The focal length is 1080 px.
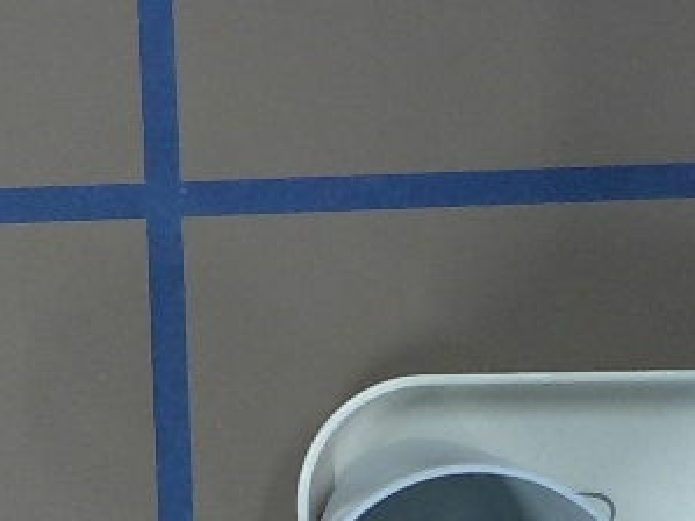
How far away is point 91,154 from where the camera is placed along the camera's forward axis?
0.300m

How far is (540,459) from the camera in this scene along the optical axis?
12.14 inches

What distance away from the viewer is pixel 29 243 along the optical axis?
0.299m

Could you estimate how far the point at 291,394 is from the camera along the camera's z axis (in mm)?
305

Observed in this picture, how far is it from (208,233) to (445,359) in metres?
0.076

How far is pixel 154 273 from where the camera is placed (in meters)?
0.302

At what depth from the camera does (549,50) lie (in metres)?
0.308

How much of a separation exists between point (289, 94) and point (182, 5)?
0.039m

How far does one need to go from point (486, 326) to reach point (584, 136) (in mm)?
61

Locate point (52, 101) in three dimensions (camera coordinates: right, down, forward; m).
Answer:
(-0.083, -0.045, 0.299)

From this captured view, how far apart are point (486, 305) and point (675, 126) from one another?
74mm

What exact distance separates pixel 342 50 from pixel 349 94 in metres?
0.013

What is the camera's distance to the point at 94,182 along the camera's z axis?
11.82 inches

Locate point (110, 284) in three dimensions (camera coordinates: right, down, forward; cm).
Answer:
(-6.7, 0.7, 30.1)

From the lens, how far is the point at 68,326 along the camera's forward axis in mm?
301

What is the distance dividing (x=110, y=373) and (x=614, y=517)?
0.148m

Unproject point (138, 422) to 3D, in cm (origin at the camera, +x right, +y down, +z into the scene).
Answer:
(-5.9, 4.5, 30.3)

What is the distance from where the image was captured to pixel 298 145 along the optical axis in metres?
0.304
